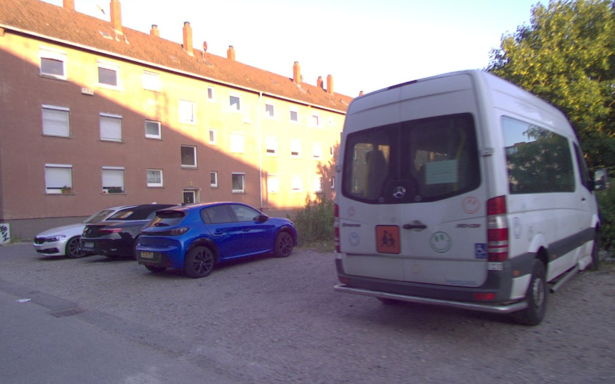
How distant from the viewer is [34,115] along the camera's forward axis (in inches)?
776

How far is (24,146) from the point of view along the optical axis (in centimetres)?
1926

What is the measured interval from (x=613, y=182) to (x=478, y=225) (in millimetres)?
4540

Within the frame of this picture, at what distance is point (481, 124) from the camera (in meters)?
3.94

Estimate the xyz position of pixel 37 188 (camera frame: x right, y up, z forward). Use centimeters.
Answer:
(-1272, 16, 1960)

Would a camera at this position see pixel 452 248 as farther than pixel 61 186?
No

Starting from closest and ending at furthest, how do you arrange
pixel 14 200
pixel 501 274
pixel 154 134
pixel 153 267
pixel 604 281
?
pixel 501 274
pixel 604 281
pixel 153 267
pixel 14 200
pixel 154 134

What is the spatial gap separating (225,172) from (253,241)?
789 inches

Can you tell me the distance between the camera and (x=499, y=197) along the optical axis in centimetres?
386

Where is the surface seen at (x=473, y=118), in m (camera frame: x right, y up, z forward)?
(1.53, 0.65, 4.04)

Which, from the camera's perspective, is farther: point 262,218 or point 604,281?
point 262,218

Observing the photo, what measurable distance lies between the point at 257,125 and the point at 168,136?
7714mm

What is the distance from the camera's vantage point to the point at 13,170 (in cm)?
1887

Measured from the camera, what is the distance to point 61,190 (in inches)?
813

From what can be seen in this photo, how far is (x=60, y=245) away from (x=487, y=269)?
1194 cm

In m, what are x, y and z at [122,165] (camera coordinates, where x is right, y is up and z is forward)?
(-10.12, 1.40, 22.98)

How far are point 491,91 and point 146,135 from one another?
77.3 feet

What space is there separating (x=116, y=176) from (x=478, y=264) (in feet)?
73.5

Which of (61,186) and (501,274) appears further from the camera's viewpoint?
(61,186)

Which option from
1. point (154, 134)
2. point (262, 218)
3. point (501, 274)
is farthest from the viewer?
point (154, 134)

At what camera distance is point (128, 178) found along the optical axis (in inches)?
915

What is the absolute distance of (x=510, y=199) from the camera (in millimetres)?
3841

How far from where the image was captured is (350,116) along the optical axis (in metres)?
4.93
